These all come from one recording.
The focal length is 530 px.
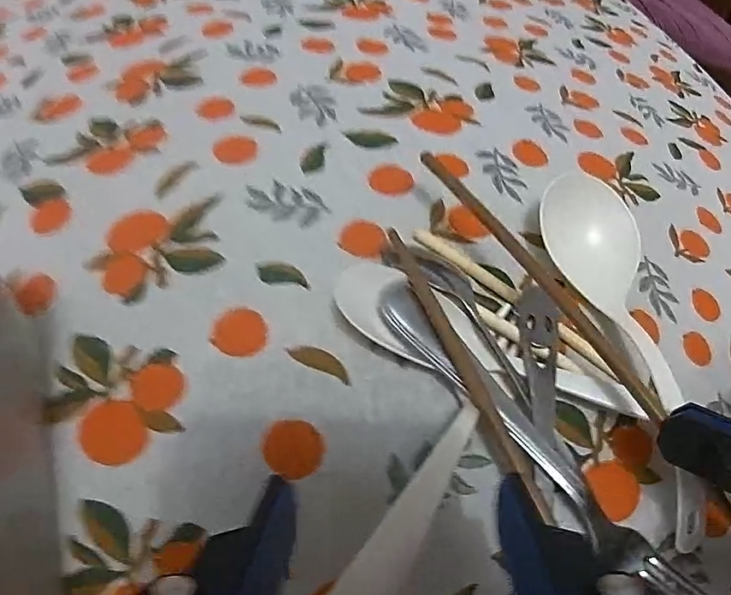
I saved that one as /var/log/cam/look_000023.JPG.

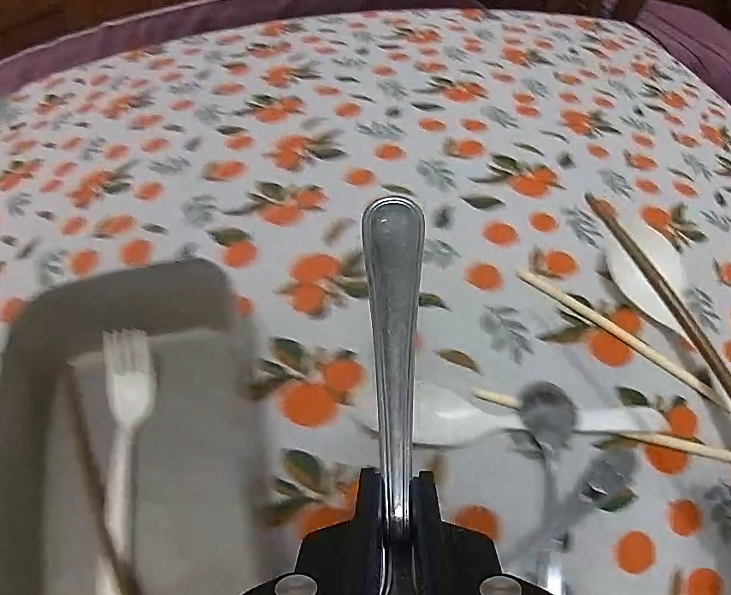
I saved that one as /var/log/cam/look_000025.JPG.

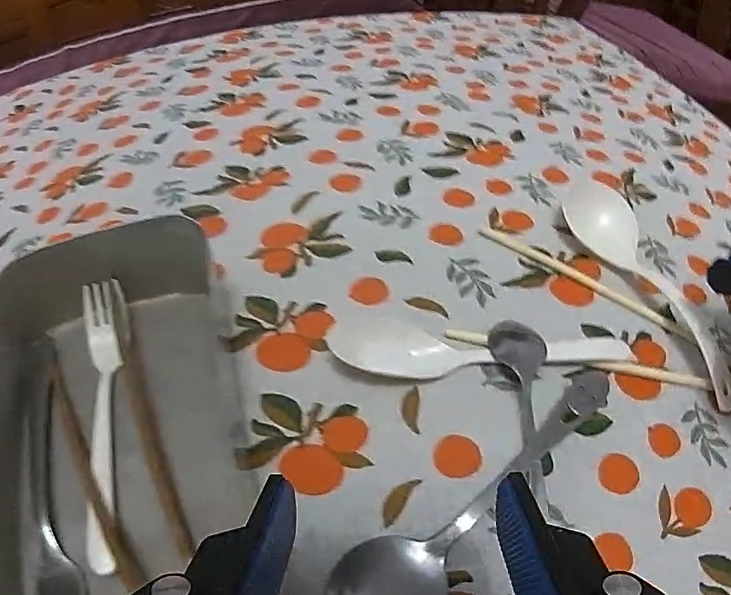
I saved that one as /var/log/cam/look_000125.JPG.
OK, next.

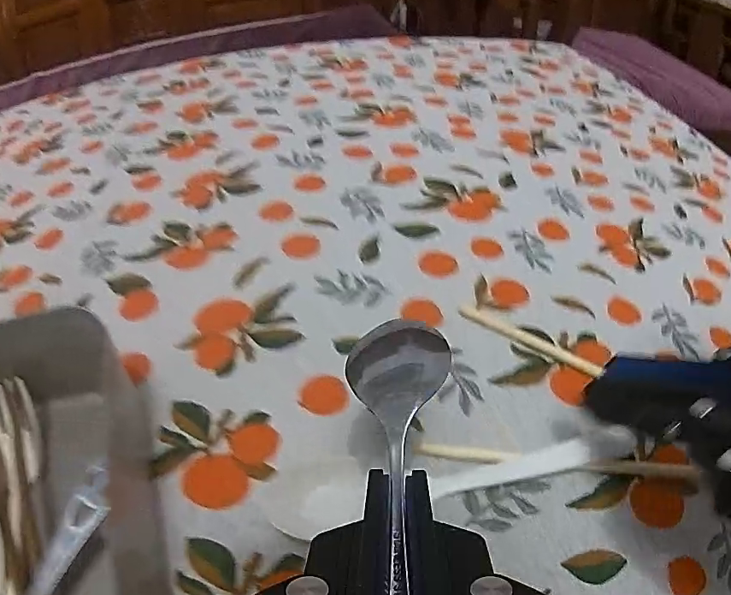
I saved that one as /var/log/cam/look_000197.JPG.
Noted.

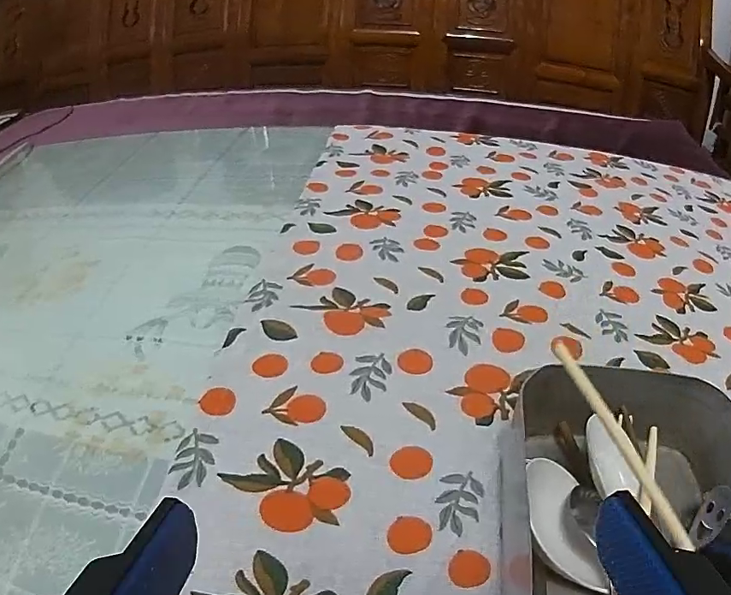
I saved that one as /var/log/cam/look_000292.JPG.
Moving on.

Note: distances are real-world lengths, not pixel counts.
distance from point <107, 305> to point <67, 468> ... 15.4 centimetres.
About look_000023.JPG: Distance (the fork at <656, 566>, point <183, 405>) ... 18.5 centimetres.
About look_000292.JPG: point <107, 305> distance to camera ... 38.1 centimetres.
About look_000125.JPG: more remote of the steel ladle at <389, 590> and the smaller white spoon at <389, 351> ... The smaller white spoon.
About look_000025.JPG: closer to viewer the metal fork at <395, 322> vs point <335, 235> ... The metal fork at <395, 322>.
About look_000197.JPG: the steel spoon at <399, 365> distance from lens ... 14.6 centimetres.
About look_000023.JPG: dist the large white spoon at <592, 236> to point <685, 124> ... 21.8 centimetres.
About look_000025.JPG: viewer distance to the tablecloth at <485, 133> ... 40.7 centimetres.
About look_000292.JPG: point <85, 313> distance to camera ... 37.3 centimetres.
